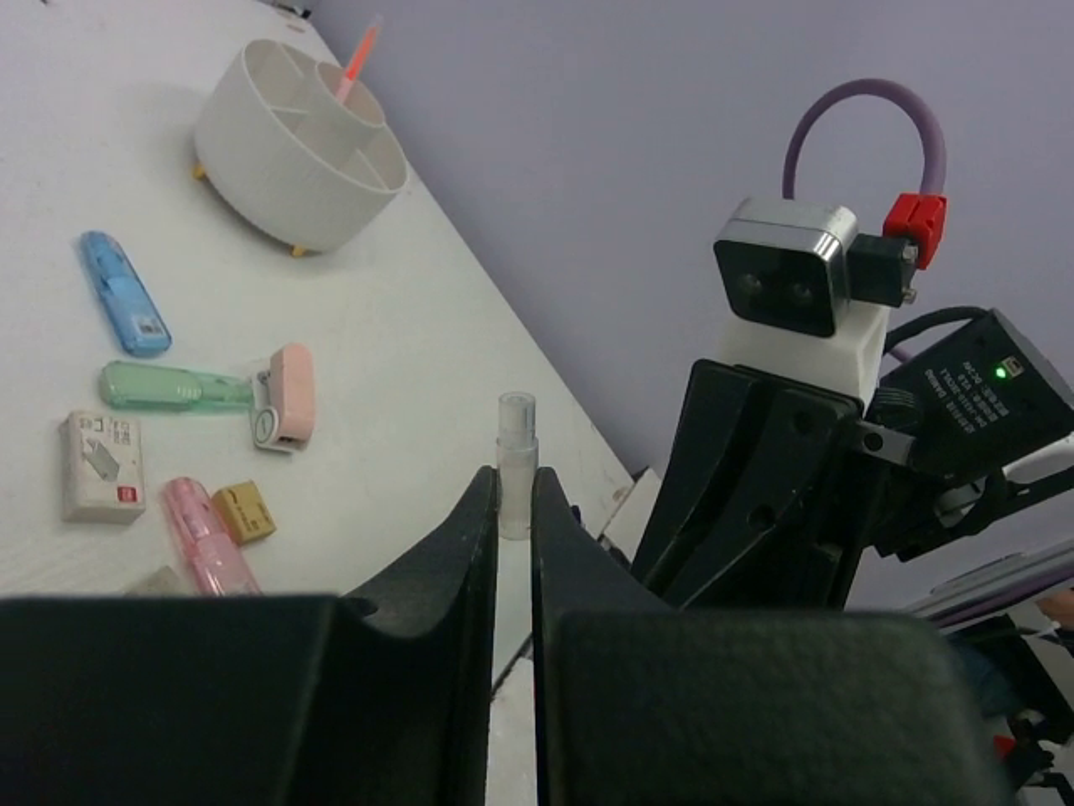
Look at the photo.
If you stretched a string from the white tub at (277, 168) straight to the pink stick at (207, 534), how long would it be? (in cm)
~26.6cm

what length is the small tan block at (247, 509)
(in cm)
around 3.5cm

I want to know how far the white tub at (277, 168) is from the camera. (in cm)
Close to 45.9cm.

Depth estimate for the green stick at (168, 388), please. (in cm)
Close to 36.3cm.

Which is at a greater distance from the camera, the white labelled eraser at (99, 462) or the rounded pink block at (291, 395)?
It would be the rounded pink block.

